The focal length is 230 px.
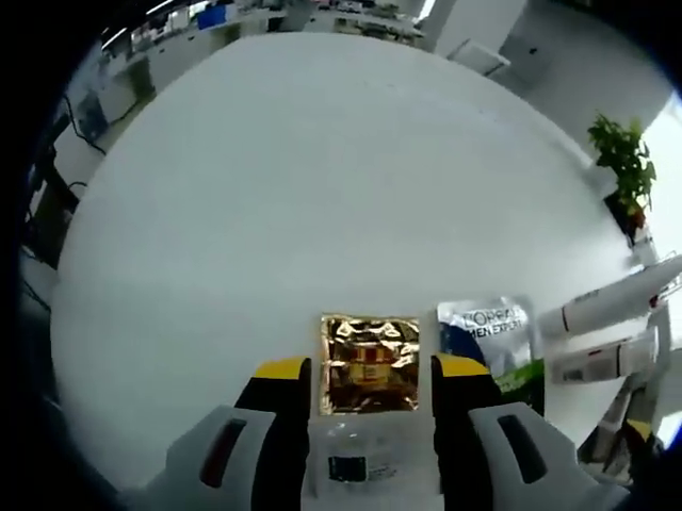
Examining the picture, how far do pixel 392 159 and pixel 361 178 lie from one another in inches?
1.81

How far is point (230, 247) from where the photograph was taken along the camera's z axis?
0.454 feet

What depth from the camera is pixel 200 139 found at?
6.75 inches

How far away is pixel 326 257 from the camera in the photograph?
0.151 meters

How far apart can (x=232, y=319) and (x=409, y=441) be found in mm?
139

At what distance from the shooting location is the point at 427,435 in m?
0.114

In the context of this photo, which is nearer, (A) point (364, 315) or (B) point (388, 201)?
(A) point (364, 315)

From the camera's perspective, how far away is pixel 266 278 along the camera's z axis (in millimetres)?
136

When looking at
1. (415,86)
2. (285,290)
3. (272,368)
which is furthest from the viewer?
(415,86)

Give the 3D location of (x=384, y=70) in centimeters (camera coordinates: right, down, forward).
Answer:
(4.1, -37.9, 32.6)

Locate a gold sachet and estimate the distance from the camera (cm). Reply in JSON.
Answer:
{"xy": [370, 363], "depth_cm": 12.7}

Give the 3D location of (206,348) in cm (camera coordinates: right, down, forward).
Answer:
(-9.9, 5.5, 10.9)

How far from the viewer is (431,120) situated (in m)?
0.261

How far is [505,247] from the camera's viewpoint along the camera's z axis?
0.193 m

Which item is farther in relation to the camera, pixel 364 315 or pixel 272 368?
pixel 364 315

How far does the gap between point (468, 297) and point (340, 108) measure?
0.252 metres

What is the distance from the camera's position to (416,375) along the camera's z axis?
0.130 metres

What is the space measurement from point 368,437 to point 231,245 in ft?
0.512
